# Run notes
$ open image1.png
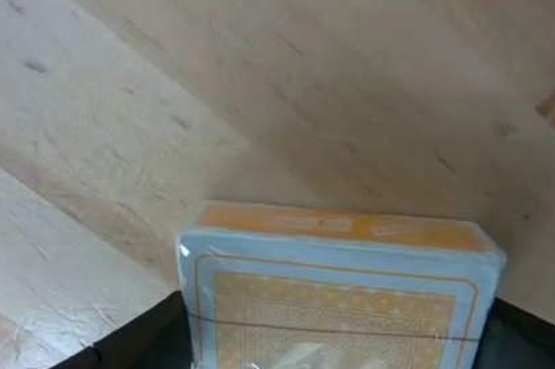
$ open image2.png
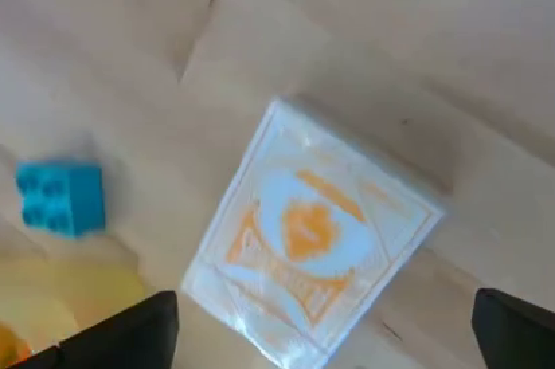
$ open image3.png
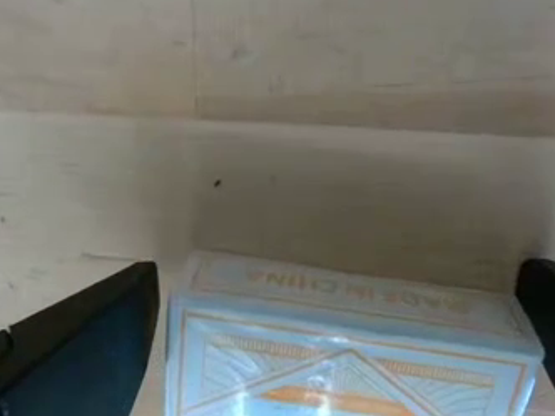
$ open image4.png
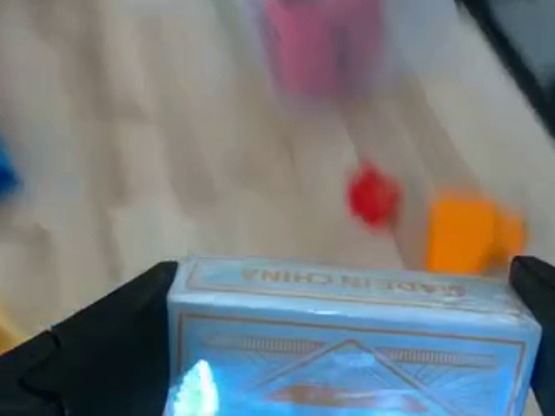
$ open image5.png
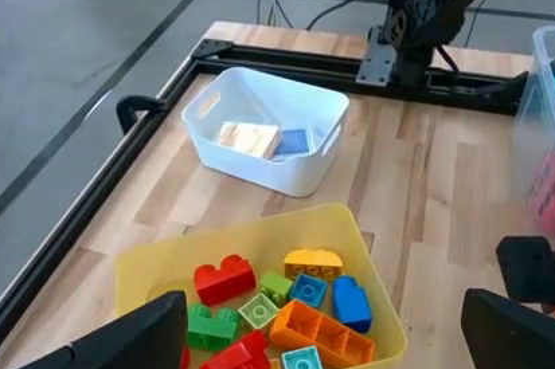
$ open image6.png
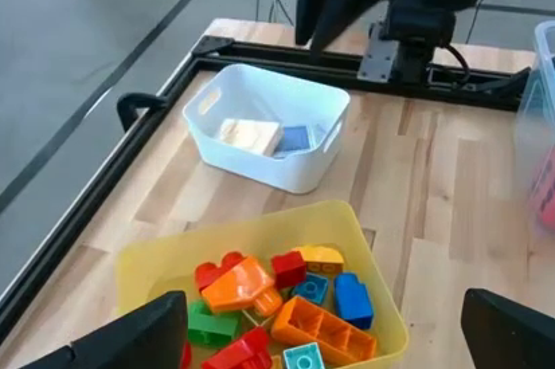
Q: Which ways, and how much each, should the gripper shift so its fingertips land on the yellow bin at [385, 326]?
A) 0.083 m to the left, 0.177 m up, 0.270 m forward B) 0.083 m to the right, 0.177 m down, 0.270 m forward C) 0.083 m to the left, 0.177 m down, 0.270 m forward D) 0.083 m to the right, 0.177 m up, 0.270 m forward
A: B
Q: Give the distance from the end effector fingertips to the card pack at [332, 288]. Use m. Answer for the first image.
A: 0.021 m
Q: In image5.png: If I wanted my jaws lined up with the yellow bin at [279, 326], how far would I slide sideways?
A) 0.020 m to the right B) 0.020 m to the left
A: B
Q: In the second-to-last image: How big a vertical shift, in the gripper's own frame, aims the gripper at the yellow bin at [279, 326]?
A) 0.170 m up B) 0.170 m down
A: B
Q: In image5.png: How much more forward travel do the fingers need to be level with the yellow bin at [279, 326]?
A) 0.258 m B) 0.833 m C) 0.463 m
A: A
